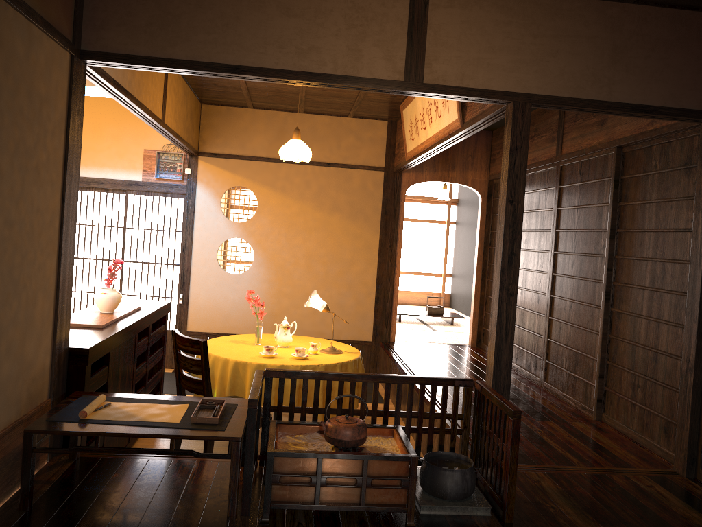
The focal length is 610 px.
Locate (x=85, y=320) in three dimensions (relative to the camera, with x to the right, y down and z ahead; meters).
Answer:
(-1.72, 0.48, 3.94)

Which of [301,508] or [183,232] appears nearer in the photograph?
[301,508]

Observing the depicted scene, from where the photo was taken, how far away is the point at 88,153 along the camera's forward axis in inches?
268

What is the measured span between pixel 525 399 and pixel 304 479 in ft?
9.35

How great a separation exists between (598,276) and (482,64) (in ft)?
7.00

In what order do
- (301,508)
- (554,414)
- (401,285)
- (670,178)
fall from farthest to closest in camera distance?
1. (401,285)
2. (554,414)
3. (670,178)
4. (301,508)

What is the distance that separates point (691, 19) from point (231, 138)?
15.9 ft

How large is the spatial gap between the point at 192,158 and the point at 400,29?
4.24m

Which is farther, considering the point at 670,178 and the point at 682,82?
the point at 670,178

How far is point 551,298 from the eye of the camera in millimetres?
5345

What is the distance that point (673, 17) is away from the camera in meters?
3.35

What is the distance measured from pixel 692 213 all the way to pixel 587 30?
1272mm

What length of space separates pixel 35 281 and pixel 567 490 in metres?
2.77

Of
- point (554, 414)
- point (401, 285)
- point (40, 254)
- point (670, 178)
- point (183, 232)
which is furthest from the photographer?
point (401, 285)

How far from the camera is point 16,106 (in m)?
2.43

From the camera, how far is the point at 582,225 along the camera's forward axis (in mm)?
4889

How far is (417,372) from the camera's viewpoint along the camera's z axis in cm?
565

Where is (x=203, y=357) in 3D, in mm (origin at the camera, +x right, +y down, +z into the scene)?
(-898, 683, 3711)

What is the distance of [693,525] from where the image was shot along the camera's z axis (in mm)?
2790

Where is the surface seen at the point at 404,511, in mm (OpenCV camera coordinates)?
(226, 1127, 2580)

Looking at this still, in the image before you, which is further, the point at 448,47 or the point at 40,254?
the point at 448,47

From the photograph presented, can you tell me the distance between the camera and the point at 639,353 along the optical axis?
4.06m

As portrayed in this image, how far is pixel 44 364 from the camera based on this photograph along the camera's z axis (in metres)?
2.90
